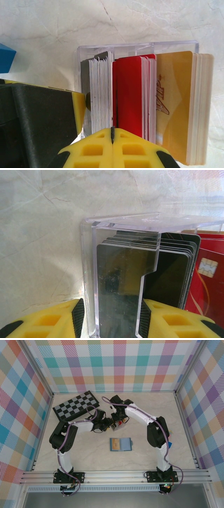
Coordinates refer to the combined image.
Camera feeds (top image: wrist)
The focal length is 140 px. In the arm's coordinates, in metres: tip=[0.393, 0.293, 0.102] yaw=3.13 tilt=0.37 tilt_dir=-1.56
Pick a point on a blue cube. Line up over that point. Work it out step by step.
Blue cube: pixel (5, 57)
Where the gripper would land: (112, 120)
Error right in the image ≈ -0.130 m
Error up in the image ≈ 0.063 m
Image right, in the arm's axes = (cos(yaw), sin(yaw)) = (cos(3.13), sin(3.13)) = (-1.000, 0.012)
Image up, in the arm's axes = (-sin(yaw), cos(yaw)) = (-0.012, -1.000)
Move = error right × image right + error up × image up = -0.130 × (-1.000, 0.012) + 0.063 × (-0.012, -1.000) = (0.129, -0.065) m
Target = tip + move = (0.393, 0.293) + (0.129, -0.065) = (0.522, 0.228) m
Length of the move = √(0.129² + (-0.065)²) = 0.144 m
Lined up before the move (within 0.02 m)? 0.144 ≥ 0.02, so no
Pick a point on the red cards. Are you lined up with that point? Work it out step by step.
Red cards: pixel (131, 91)
Where the gripper would land: (112, 120)
Error right in the image ≈ 0.016 m
Error up in the image ≈ 0.027 m
Image right, in the arm's axes = (cos(yaw), sin(yaw)) = (cos(3.13), sin(3.13)) = (-1.000, 0.012)
Image up, in the arm's axes = (-sin(yaw), cos(yaw)) = (-0.012, -1.000)
Move = error right × image right + error up × image up = 0.016 × (-1.000, 0.012) + 0.027 × (-0.012, -1.000) = (-0.016, -0.027) m
Target = tip + move = (0.393, 0.293) + (-0.016, -0.027) = (0.377, 0.266) m
Length of the move = √((-0.016)² + (-0.027)²) = 0.031 m
Lined up (within 0.02 m)? 0.031 ≥ 0.02, so no
